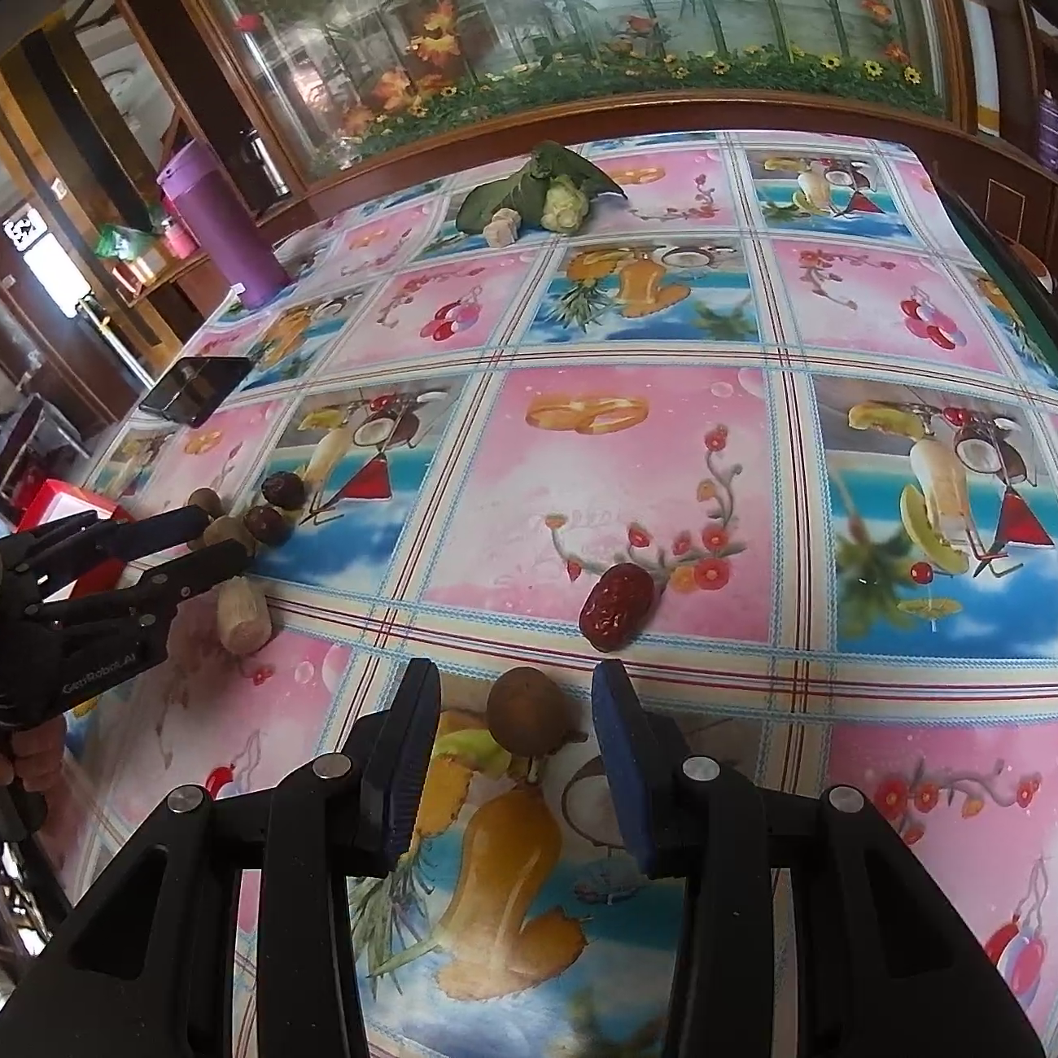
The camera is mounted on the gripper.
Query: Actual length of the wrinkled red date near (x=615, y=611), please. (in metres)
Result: About 0.028 m
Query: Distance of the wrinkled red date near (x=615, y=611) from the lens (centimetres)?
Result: About 14.3 cm
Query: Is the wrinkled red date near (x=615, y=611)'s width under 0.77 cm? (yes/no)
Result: No
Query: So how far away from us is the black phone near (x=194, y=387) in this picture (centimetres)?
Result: About 37.3 cm
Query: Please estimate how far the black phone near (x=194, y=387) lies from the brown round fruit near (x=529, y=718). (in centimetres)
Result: About 42.2 cm
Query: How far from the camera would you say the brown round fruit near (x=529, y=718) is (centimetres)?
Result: About 13.3 cm
